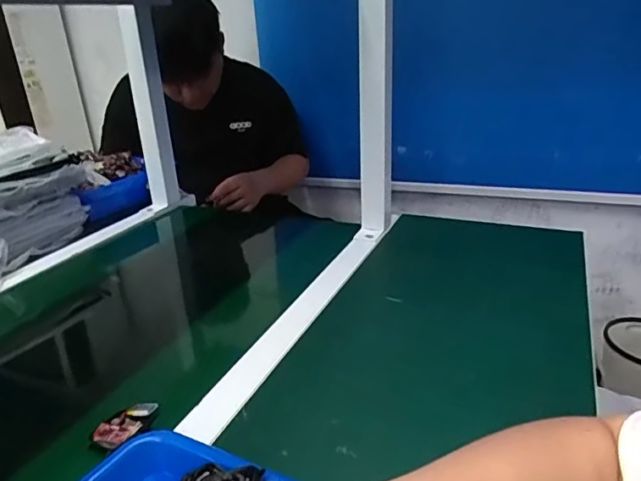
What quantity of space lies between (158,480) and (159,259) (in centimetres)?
69.0

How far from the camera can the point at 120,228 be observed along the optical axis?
87.6 centimetres

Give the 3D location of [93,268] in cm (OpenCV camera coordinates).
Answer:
(-40.6, 5.1, 91.3)

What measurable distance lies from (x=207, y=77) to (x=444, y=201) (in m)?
0.57

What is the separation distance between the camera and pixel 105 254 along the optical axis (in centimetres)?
93.5

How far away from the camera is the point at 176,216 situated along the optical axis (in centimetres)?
94.9

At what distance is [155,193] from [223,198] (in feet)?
0.54

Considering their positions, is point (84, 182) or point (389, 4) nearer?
point (389, 4)

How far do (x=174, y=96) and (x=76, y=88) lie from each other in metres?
0.86

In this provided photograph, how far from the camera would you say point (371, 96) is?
0.73 meters

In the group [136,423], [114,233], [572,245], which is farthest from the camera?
[114,233]

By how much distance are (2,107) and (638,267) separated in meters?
1.71

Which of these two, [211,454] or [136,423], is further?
[136,423]

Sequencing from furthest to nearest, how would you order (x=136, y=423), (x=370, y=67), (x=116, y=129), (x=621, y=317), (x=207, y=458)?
(x=116, y=129), (x=621, y=317), (x=370, y=67), (x=136, y=423), (x=207, y=458)

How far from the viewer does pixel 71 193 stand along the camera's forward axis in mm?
856

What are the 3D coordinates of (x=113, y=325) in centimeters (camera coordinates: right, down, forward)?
(-71.3, 29.4, 176.3)

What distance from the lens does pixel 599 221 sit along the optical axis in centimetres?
100.3

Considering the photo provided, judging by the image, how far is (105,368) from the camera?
5.831 ft

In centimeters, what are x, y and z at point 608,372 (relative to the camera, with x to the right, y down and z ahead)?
(61.9, 28.3, 109.9)

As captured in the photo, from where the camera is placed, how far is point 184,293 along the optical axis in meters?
1.00

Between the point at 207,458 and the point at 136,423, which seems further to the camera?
the point at 136,423

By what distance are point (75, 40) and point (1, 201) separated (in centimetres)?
115.0

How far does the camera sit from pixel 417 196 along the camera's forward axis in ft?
3.71
